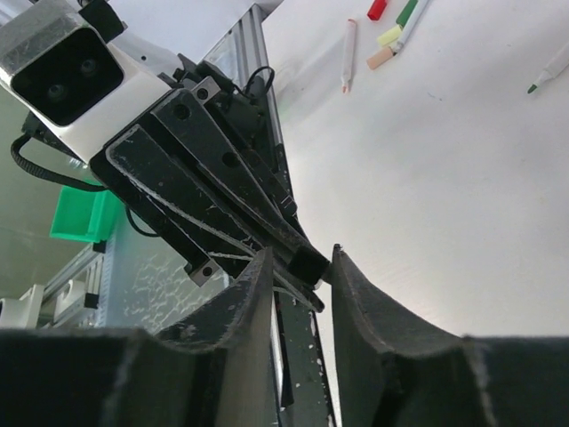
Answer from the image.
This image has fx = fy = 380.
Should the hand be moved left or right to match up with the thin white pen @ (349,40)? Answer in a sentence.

Relative to the gripper, the thin white pen @ (349,40) is on the right.

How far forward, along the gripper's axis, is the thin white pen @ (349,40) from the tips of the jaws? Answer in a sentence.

For the fingertips to be even with the thin white pen @ (349,40), the arm must advance 393 millimeters.

